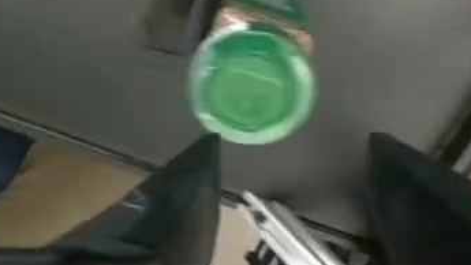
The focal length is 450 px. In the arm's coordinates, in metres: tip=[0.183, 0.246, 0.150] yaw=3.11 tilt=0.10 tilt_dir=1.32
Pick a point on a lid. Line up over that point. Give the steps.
Lid: at (251, 77)
Where the gripper would land: (297, 73)
Error right in the image ~ -0.015 m
Error up in the image ~ -0.001 m
Image right, in the arm's axes = (cos(yaw), sin(yaw)) = (cos(3.11), sin(3.11)) = (-1.000, 0.032)
Image up, in the arm's axes = (-sin(yaw), cos(yaw)) = (-0.032, -1.000)
Move = error right * image right + error up * image up = -0.015 * (-1.000, 0.032) + (-0.001) * (-0.032, -1.000) = (0.015, 0.001) m
New position = tip + move = (0.183, 0.246) + (0.015, 0.001) = (0.198, 0.247) m
Length of the move = sqrt(0.015**2 + 0.001**2) = 0.015 m
Already lined up (within 0.02 m)? 0.015 < 0.02, so yes
